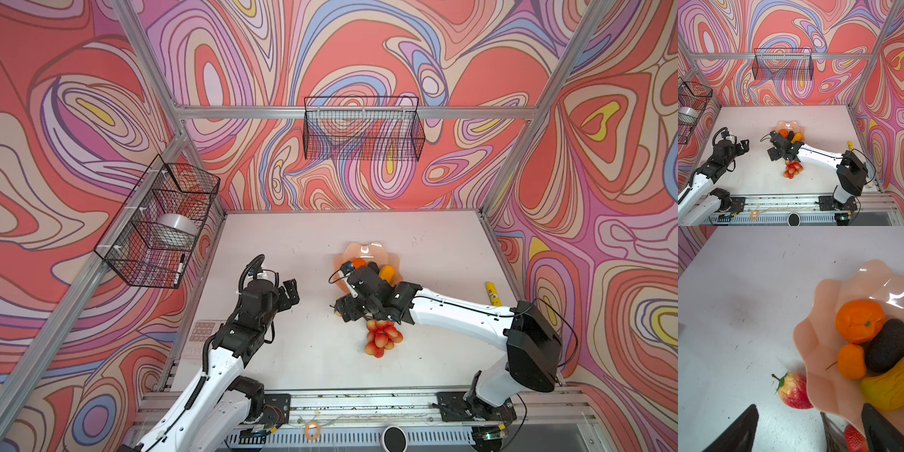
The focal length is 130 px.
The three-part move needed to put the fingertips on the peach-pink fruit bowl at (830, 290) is 2 inches to the right, 2 inches up and 7 inches forward.
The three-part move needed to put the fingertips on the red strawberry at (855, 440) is 3 inches to the right, 4 inches down and 1 inch forward.
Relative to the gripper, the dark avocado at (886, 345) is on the right.
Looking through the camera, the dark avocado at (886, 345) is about 7 inches away.
